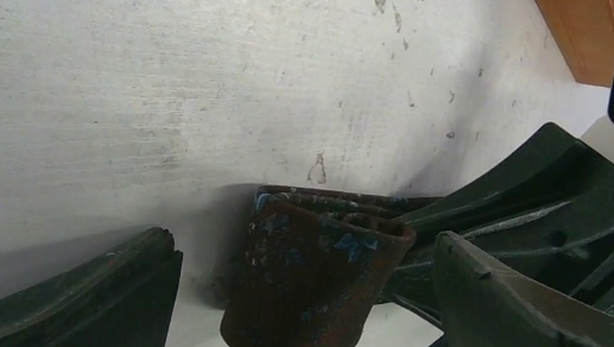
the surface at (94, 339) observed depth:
0.097 m
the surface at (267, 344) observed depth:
0.152 m
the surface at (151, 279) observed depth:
0.128 m
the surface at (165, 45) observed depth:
0.138 m
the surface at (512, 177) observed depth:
0.239 m
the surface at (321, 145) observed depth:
0.203 m
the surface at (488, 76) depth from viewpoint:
0.319 m
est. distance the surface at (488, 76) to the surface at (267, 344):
0.236 m
